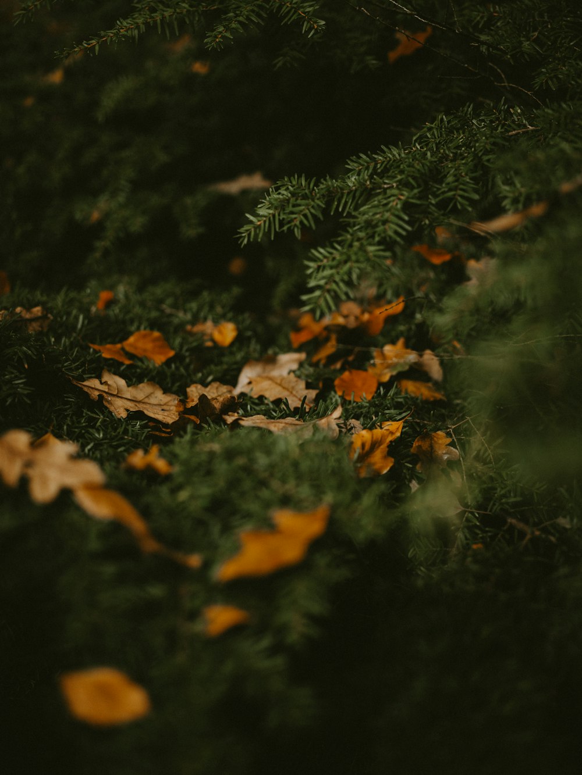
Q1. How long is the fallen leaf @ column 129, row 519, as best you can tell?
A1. Lengthwise, the fallen leaf @ column 129, row 519 comes in at around 7.9 cm.

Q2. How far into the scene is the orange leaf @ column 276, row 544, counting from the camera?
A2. The orange leaf @ column 276, row 544 is at a depth of 26.5 cm.

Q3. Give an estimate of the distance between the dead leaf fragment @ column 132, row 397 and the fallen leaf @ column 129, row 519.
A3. The 3D distance between the dead leaf fragment @ column 132, row 397 and the fallen leaf @ column 129, row 519 comes to 21.3 cm.

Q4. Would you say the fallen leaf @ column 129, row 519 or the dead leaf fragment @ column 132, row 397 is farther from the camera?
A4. Between the dead leaf fragment @ column 132, row 397 and the fallen leaf @ column 129, row 519, the one that lies farther from the camera is the dead leaf fragment.

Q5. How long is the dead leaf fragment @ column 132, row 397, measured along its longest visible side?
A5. The longest measurement of the dead leaf fragment @ column 132, row 397 is around 10.6 cm.

